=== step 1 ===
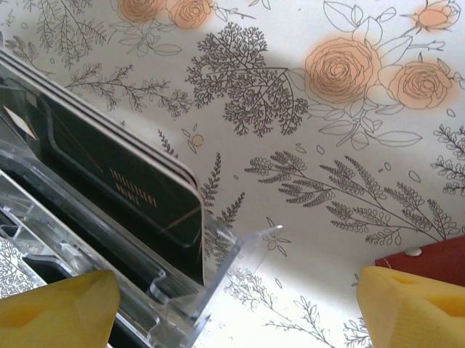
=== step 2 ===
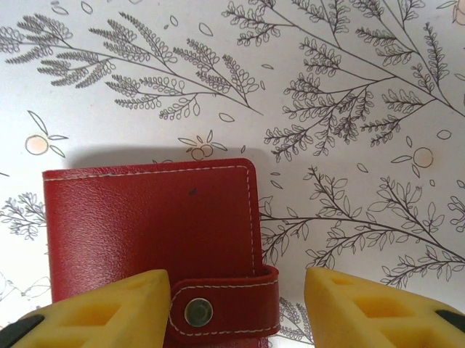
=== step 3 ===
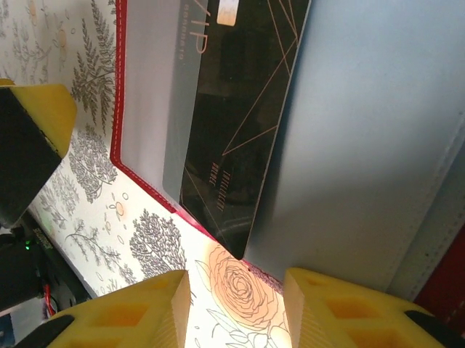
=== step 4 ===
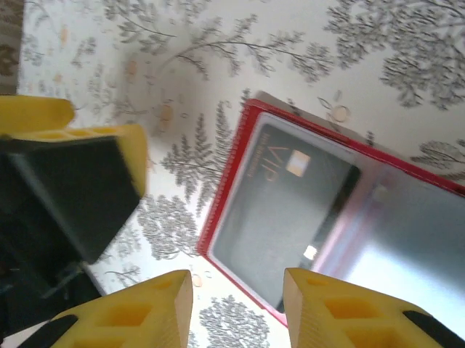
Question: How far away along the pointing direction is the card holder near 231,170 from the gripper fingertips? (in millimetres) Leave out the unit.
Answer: 79

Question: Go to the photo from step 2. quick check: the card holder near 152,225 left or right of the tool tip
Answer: left

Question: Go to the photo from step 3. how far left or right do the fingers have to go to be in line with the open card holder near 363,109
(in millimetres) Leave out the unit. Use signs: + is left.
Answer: -31

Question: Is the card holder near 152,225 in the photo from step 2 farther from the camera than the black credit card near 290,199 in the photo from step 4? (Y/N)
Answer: N.

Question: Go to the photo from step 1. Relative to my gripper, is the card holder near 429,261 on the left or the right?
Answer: right

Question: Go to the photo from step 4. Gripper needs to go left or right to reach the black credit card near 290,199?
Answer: right

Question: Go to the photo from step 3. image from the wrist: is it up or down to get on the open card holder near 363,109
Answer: up

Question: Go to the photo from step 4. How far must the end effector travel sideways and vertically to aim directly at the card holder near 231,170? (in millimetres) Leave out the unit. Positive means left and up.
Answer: (2, 4)

